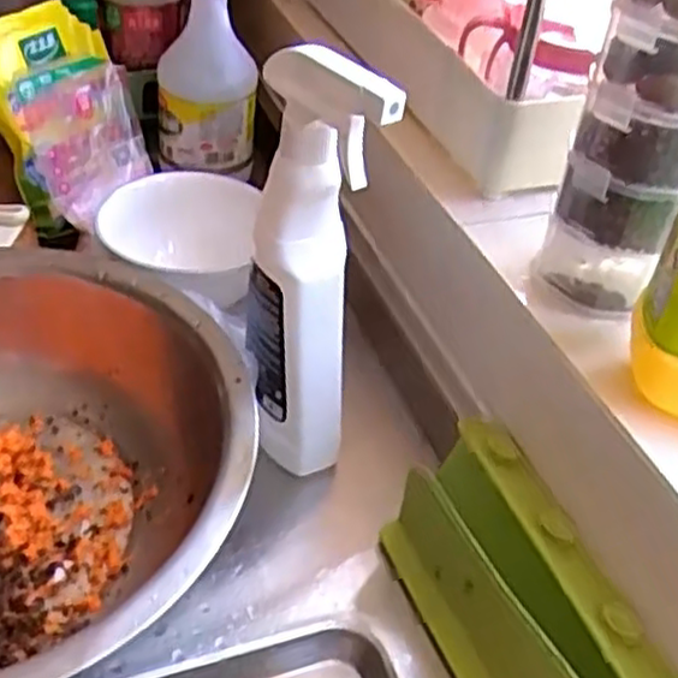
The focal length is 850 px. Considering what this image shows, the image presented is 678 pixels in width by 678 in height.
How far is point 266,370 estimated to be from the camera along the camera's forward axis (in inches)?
20.76

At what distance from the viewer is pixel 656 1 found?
388 mm

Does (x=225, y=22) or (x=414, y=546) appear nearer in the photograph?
(x=414, y=546)

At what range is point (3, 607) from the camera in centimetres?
43.9

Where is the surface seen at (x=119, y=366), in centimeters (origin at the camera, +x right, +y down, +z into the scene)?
(-13.8, 1.7, 53.3)

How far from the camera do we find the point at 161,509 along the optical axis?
0.498 meters

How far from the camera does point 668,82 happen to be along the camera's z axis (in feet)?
1.311

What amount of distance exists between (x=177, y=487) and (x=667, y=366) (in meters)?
0.280

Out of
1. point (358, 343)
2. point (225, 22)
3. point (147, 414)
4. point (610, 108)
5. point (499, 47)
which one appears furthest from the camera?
point (358, 343)

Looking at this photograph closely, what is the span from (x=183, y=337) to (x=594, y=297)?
243mm

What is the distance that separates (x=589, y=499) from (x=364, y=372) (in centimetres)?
27.4

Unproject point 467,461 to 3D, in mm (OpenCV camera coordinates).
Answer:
(78, 74, 521)

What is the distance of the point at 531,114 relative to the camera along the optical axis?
54.1 centimetres

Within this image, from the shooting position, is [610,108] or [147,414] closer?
[610,108]

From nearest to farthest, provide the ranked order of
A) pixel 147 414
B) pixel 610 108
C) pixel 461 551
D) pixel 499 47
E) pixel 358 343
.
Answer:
1. pixel 610 108
2. pixel 461 551
3. pixel 147 414
4. pixel 499 47
5. pixel 358 343

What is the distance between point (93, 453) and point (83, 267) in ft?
0.388

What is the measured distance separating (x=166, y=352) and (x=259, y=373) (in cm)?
5.8

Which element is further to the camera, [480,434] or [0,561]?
[480,434]

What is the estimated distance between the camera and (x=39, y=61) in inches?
27.12

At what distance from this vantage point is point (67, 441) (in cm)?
53.3

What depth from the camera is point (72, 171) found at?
69.8 centimetres

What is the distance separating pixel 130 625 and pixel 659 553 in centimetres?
48.3

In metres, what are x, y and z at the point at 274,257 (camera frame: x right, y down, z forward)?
(-0.036, -0.045, 0.468)
